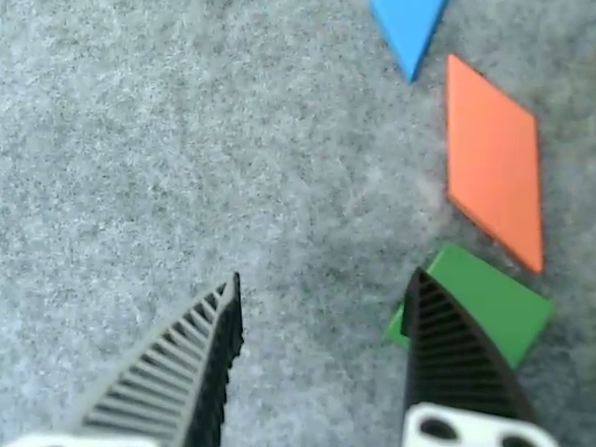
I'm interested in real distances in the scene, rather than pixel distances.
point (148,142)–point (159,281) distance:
5.5 cm
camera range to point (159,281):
17.0 cm
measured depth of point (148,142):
18.0 cm
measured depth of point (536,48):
15.8 cm
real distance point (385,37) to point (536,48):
5.0 cm
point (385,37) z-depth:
16.5 cm
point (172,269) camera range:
17.0 cm
